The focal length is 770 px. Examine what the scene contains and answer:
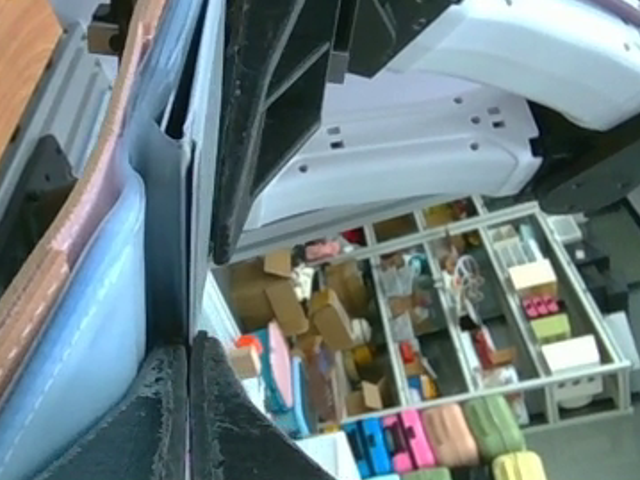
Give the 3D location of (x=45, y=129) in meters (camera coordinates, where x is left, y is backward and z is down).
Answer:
(0.215, -0.578, -0.087)

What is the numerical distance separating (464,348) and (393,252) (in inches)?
38.66

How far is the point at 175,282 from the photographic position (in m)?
0.12

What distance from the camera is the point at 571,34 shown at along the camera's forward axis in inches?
15.94

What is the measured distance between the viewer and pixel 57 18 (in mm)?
720

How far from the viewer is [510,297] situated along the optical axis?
4.84 meters

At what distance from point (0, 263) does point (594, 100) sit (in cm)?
35.3

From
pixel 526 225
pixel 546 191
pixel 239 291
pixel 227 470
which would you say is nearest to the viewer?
pixel 227 470

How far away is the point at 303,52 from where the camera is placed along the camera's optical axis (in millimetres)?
209

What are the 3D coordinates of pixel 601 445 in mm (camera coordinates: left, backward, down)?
(-1597, -4717, 1188)

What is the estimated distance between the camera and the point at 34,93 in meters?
0.60

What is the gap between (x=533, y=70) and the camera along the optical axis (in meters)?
0.42

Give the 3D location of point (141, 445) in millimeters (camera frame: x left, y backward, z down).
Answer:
(21, -87, 24)

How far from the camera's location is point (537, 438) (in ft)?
15.66

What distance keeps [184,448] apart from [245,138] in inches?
3.92

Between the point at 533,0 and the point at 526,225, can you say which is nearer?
the point at 533,0

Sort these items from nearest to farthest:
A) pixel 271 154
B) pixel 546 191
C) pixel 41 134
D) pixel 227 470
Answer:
1. pixel 227 470
2. pixel 271 154
3. pixel 546 191
4. pixel 41 134

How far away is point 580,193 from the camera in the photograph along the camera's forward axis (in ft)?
1.70

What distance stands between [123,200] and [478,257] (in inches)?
203.11

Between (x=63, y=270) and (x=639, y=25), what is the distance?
426 millimetres

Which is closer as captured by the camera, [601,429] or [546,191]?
[546,191]

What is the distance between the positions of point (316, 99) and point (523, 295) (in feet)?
15.74

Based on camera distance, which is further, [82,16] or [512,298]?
[512,298]
